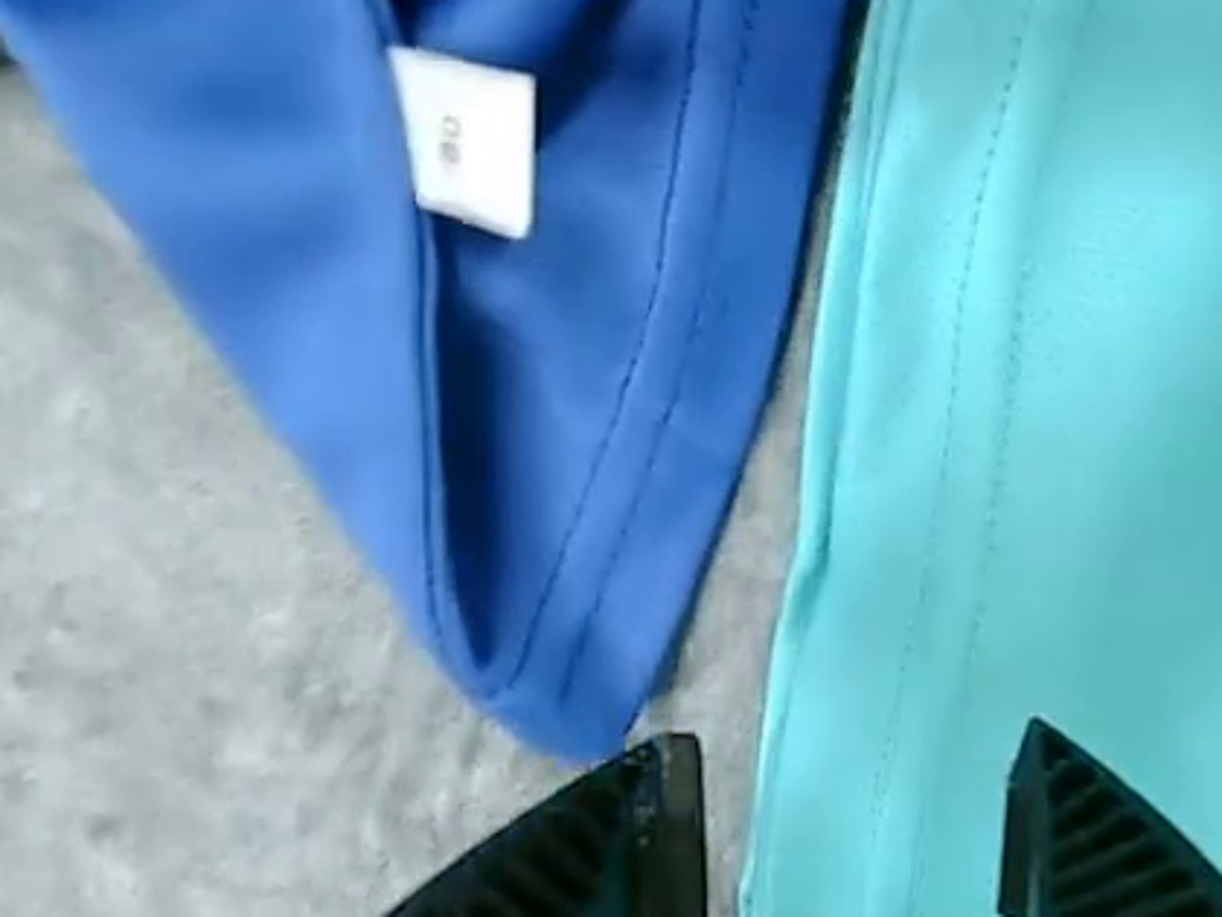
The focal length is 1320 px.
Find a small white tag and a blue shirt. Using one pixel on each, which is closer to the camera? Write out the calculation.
Small white tag: at (464, 141), depth ≈ 12.6 cm
Blue shirt: at (528, 397), depth ≈ 14.9 cm
Depths: 12.6 < 14.9
Answer: small white tag
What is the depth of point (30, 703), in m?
0.166
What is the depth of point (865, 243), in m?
0.149
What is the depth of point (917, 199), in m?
0.148
